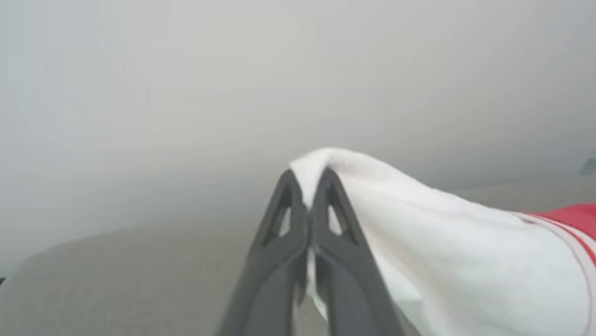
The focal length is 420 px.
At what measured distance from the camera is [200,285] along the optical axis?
466 millimetres

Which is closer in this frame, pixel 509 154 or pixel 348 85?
pixel 348 85

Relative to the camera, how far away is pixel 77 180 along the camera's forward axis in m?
0.667

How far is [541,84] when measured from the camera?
0.628m

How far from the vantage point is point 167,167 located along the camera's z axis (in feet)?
2.193

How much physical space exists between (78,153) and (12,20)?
0.218 metres

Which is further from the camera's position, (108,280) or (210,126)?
(210,126)

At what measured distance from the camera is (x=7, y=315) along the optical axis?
0.452 m

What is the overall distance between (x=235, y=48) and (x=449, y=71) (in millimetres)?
305

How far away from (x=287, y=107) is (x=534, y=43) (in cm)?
36.3

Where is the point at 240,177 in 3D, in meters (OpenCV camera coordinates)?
(-0.096, 0.016, 0.709)

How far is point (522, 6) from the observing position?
0.515 m

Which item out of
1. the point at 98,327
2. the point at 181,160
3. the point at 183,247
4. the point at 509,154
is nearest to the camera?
the point at 98,327

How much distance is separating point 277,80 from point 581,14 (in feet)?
1.404

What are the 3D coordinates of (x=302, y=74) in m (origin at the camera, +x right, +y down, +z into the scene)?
(0.007, -0.126, 0.560)

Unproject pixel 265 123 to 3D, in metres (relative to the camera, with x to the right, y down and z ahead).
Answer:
(-0.048, -0.067, 0.620)

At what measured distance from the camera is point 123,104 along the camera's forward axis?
563mm

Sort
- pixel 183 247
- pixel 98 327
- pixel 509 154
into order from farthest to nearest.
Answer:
1. pixel 509 154
2. pixel 183 247
3. pixel 98 327

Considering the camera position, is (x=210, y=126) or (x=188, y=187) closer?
(x=210, y=126)

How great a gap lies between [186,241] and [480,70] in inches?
18.37

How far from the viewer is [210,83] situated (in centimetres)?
55.2

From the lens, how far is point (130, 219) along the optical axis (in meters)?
0.758

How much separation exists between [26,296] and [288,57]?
0.403m
